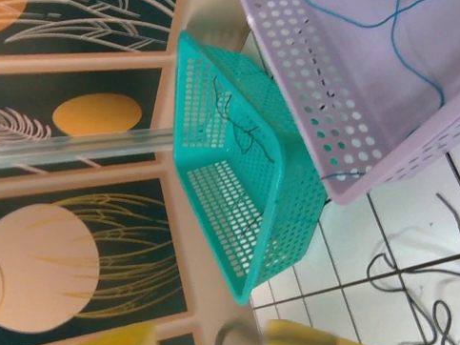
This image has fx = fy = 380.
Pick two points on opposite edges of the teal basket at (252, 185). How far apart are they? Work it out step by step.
Actual size ≈ 36.8 cm
Edges: (182, 32), (289, 265)
Size in the image = √((289 - 182)² + (265 - 32)²) = 256 px
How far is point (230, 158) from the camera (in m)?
0.705
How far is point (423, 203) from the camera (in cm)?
32.6
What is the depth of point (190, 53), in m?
0.592
